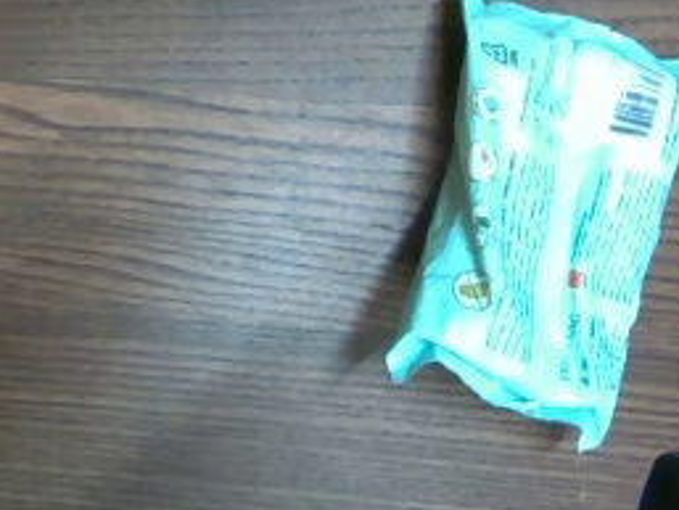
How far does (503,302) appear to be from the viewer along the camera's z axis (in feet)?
0.84

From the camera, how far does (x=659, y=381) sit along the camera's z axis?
0.30m

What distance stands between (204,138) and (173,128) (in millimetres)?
11

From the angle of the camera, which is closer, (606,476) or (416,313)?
(416,313)

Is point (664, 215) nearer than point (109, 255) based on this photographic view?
No

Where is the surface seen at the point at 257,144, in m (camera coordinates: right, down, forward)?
(-0.027, -0.036, 0.275)

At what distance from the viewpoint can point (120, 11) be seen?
0.27 meters

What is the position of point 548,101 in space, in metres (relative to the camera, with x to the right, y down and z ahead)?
(0.059, -0.045, 0.263)

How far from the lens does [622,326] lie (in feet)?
0.87

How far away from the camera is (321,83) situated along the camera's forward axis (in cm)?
28.0

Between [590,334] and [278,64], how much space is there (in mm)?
123

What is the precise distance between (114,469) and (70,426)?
0.02 metres

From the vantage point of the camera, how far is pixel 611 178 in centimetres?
26.7

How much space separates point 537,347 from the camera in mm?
258

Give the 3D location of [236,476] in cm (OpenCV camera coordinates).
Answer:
(-3.3, 6.9, 27.1)

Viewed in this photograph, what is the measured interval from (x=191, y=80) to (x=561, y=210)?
0.12 meters

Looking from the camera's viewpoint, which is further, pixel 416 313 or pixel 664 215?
pixel 664 215

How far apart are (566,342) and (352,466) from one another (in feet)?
0.24

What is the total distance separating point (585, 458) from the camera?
0.963ft

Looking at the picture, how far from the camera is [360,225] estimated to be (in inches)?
11.07

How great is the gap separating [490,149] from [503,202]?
0.02m
